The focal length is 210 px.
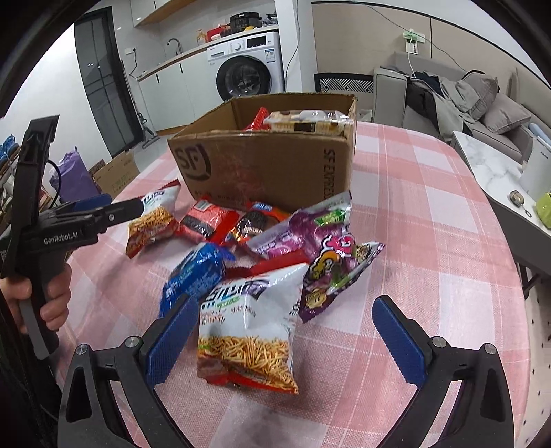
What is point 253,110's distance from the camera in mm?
328

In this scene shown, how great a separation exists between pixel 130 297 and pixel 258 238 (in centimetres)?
18.9

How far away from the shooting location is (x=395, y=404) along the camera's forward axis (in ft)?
0.381

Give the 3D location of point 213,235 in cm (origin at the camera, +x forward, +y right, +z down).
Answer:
(22.9, -8.1, -0.3)

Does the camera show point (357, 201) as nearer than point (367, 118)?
Yes

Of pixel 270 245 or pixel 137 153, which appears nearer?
pixel 270 245

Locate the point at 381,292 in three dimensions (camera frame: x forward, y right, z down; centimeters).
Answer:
(18.8, 9.5, 5.3)

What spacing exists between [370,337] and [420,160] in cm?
36.5

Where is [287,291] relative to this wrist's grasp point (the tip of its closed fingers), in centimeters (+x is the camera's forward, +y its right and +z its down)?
(2.3, 0.1, 0.2)

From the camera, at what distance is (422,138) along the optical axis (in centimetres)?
41.9

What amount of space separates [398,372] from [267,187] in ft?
0.751

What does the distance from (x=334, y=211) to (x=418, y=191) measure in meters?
0.201

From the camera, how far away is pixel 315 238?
0.169 metres

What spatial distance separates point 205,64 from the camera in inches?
60.15

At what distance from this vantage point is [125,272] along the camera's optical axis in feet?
0.771

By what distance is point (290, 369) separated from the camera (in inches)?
4.70

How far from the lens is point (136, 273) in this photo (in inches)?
9.16

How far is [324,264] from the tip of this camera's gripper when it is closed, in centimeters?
5.0

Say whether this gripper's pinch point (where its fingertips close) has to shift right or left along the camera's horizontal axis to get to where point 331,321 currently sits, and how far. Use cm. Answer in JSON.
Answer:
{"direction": "right", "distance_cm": 4.0}

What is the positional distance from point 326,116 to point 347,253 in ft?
0.397

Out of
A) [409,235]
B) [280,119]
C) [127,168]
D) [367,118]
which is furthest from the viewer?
[367,118]

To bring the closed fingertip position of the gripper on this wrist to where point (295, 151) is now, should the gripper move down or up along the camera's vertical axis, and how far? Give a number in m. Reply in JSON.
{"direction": "up", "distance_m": 0.116}

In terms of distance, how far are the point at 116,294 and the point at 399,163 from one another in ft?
1.665

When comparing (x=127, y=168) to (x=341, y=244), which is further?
(x=127, y=168)

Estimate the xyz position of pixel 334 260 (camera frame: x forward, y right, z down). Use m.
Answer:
(0.163, 0.038, 0.017)

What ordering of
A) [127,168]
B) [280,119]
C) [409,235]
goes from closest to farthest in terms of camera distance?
[280,119] → [409,235] → [127,168]

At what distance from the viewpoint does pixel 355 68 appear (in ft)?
5.409
